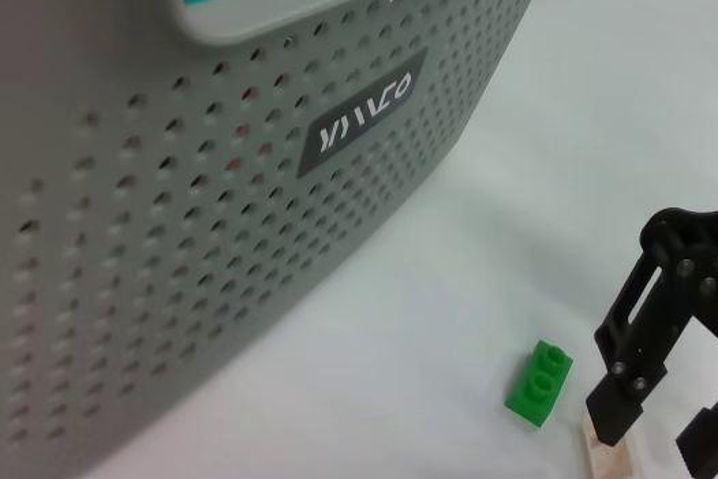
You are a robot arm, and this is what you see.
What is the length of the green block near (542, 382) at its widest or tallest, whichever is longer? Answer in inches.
Roughly 1.2 inches.
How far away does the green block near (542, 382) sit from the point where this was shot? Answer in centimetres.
Roughly 30.9 centimetres.
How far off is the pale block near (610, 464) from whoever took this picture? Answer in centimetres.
Roughly 30.2 centimetres.
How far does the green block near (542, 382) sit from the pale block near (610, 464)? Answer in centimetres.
Roughly 3.7 centimetres.
